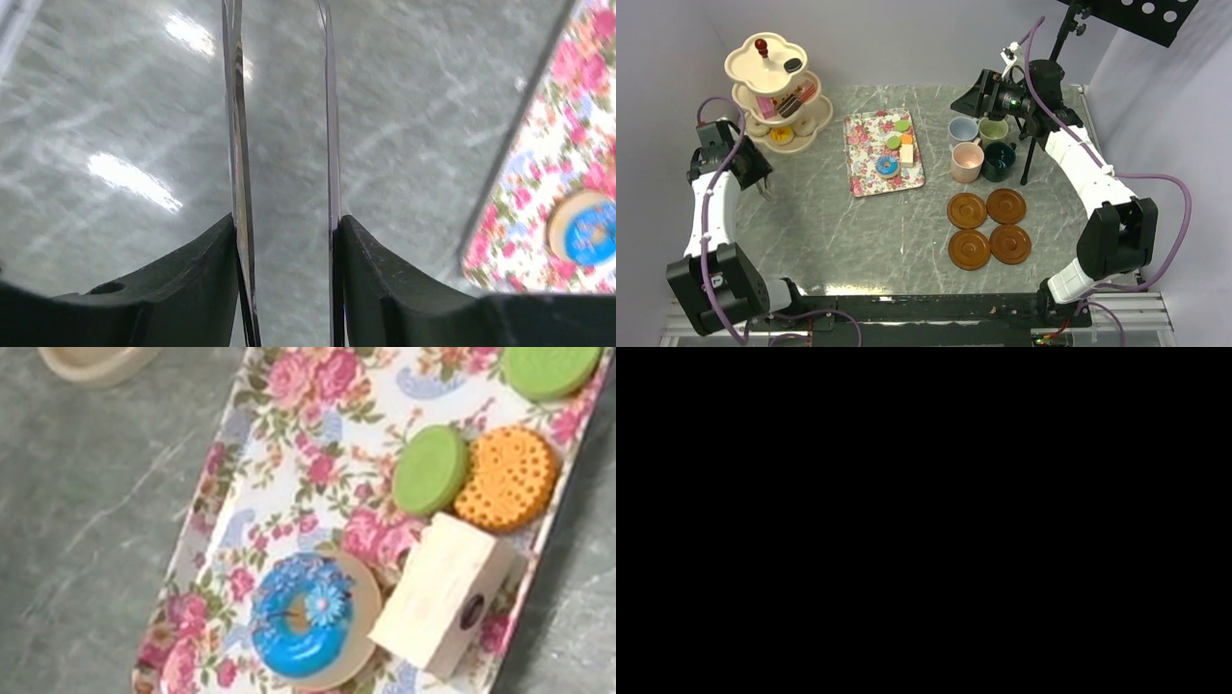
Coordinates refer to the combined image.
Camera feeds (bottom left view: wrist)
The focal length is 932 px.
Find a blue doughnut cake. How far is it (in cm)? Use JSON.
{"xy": [298, 612], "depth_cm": 44.9}
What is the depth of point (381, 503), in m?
0.466
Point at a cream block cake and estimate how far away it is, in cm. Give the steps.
Position in the image: (438, 593)
Edge pixels: (409, 660), (479, 529)
Span in the image = sqrt((479 - 409)^2 + (660 - 529)^2) = 149 px
Actual span ≈ 6.4 cm
Depth = focal length * actual span / span in the image = 932 * 6.4 / 149 = 40.0 cm
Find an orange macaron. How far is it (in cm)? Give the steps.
Position in the image: (513, 476)
Edge pixels: (491, 532), (527, 427)
Span in the image = sqrt((527 - 491)^2 + (532 - 427)^2) = 111 px
Actual span ≈ 5.0 cm
Depth = focal length * actual span / span in the image = 932 * 5.0 / 111 = 42.0 cm
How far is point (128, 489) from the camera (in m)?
0.606
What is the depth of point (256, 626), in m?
0.465
